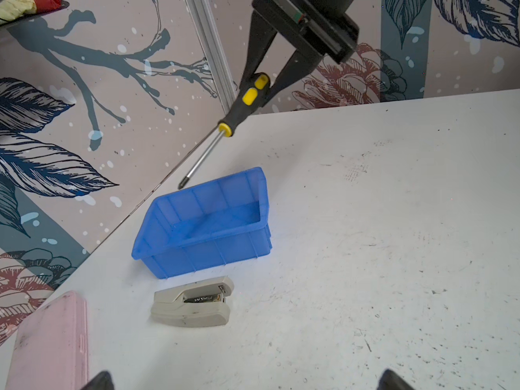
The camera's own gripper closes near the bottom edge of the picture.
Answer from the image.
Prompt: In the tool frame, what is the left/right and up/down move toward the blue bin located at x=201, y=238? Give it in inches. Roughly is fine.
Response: 2in left, 3in down

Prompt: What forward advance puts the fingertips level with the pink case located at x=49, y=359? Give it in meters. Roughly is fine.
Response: approx. 0.17m

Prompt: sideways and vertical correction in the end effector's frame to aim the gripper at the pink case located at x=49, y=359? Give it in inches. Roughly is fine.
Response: 9in left, 8in down

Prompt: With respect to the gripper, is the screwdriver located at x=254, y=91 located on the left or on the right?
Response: right

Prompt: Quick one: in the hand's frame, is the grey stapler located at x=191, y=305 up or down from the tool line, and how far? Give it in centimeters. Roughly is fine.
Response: 13cm down

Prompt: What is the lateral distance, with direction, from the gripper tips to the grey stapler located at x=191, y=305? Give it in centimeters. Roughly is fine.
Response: 6cm left

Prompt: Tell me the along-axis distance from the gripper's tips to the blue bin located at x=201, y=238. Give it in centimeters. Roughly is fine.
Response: approx. 24cm

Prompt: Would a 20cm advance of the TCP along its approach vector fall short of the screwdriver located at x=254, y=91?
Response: yes

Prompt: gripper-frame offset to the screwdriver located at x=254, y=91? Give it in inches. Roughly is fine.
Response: 1in right, 3in up, 9in forward

